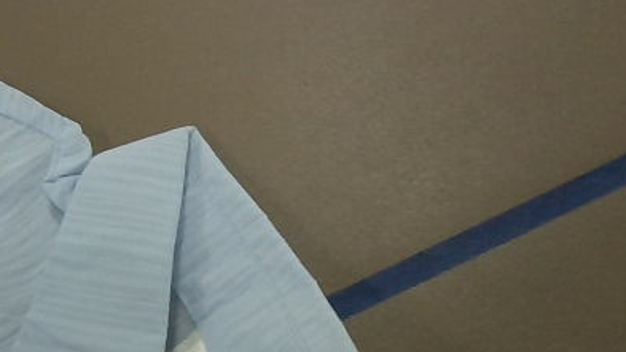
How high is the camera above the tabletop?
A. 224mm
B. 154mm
A
